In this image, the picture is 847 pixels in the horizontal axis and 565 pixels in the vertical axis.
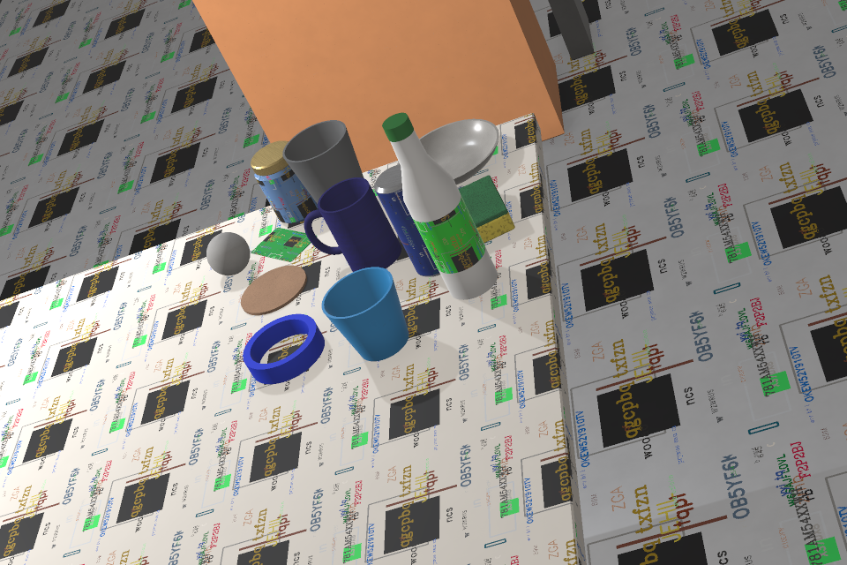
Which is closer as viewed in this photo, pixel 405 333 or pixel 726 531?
pixel 405 333

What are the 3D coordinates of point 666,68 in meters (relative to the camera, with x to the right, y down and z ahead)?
(0.517, -0.455, 3.172)

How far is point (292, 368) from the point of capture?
5.620 feet

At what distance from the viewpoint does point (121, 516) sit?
64.79 inches

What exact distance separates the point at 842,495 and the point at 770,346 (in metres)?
0.35

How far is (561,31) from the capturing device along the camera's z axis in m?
3.32

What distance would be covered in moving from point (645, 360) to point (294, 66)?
1.02 metres

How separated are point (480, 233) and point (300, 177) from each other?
0.916 ft

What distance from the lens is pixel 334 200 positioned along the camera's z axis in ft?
6.01

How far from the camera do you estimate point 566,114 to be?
10.461 feet

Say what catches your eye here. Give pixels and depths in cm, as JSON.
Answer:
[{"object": "mug", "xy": [356, 225], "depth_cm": 178.3}]

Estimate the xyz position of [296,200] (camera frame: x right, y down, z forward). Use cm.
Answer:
(-16.7, -10.8, 197.3)

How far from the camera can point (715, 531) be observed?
83.31 inches

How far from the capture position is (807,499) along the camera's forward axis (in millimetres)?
2096

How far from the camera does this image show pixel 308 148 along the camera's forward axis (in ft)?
6.43

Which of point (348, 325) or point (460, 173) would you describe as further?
point (460, 173)

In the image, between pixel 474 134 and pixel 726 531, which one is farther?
pixel 726 531

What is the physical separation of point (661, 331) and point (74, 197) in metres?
1.90
